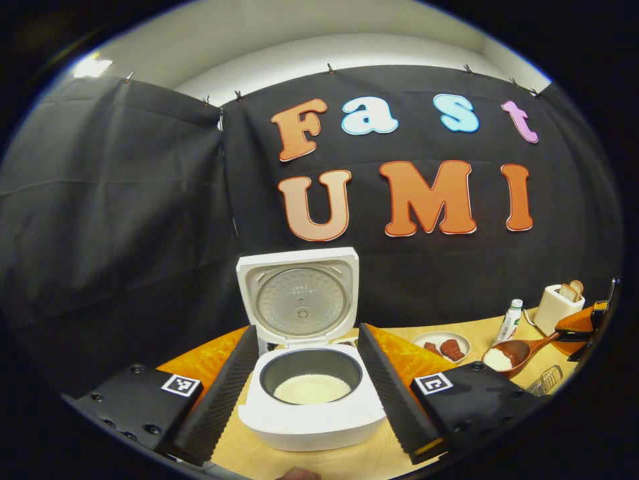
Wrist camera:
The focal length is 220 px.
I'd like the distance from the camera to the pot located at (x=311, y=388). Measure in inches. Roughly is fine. About 15 inches.
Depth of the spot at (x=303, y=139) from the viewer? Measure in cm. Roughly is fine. About 82 centimeters.
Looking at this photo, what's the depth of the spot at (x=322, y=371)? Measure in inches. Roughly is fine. About 18 inches.
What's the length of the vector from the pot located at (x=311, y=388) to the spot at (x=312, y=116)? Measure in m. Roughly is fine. About 1.09 meters.
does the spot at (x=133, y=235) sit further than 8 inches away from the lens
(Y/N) Y.
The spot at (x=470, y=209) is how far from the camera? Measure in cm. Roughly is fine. About 62 centimeters.
